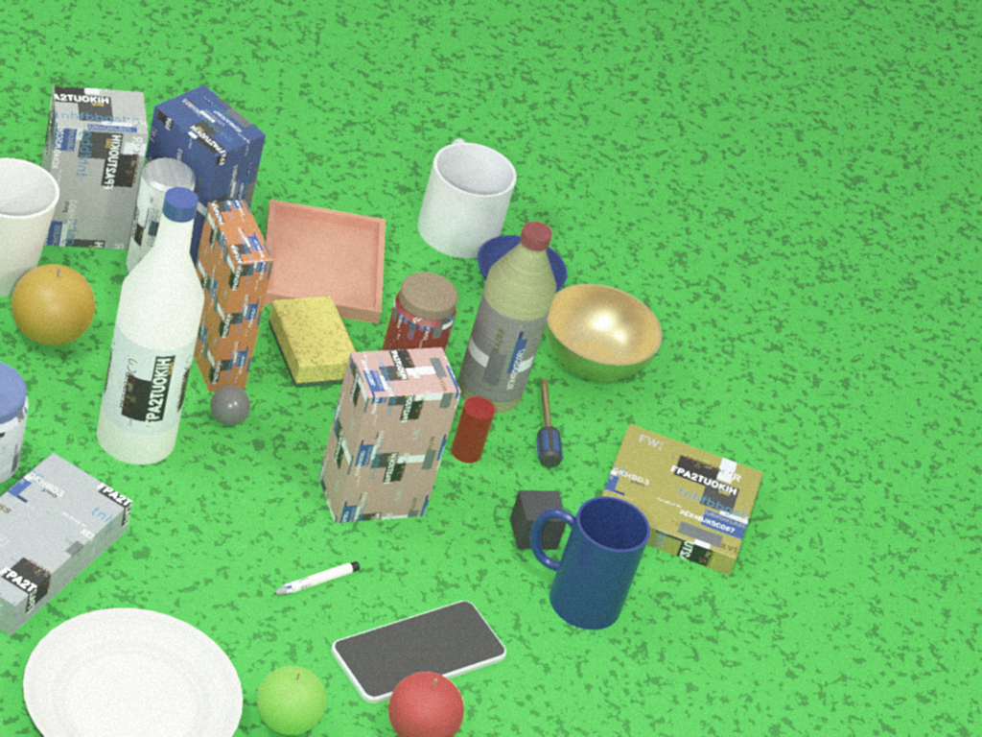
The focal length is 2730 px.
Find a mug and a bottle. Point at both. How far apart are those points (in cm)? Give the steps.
Mug: pixel (465, 199), depth: about 288.8 cm
Bottle: pixel (509, 321), depth: about 269.0 cm
Difference in the image plane: about 14.1 cm
Depth difference = 288.8 - 269.0 = 19.8 cm
Total distance = sqrt(difference in the image plane^2 + depth difference^2) = sqrt(14.1^2 + 19.8^2) = 24.3 cm
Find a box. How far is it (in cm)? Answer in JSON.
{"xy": [52, 534], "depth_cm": 246.1}
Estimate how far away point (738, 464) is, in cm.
275.8
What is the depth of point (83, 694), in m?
2.38
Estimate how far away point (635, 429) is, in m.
2.76
